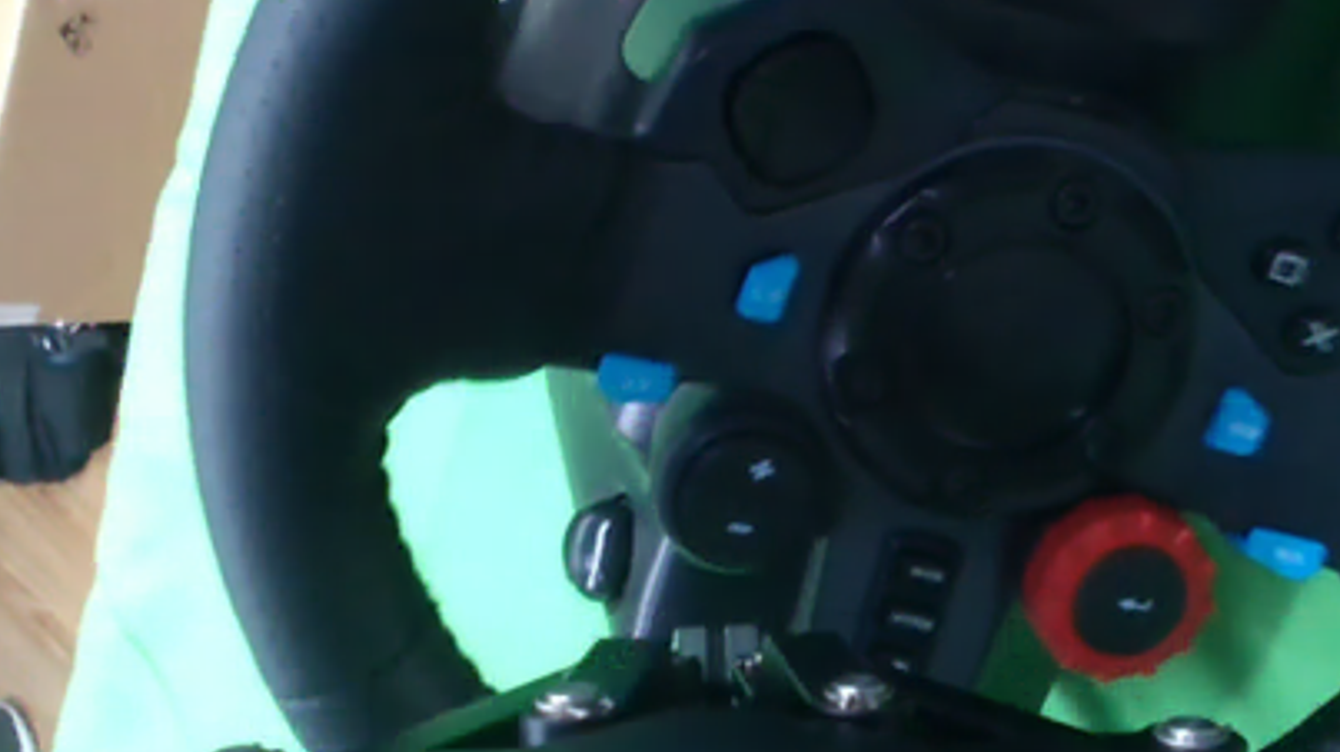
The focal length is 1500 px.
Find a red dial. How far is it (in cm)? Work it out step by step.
Position in the image: (1118, 570)
Edge pixels: (1041, 639), (1196, 536)
Apparent size = sqrt((1196 - 1041)^2 + (639 - 536)^2) = 186 px
Physical size: about 3.4 cm
Distance = focal length * physical size / apparent size = 1500 * 3.4 / 186 = 27.4 cm
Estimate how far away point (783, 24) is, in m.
0.245
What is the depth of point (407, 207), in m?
0.225
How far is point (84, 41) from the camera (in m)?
1.617
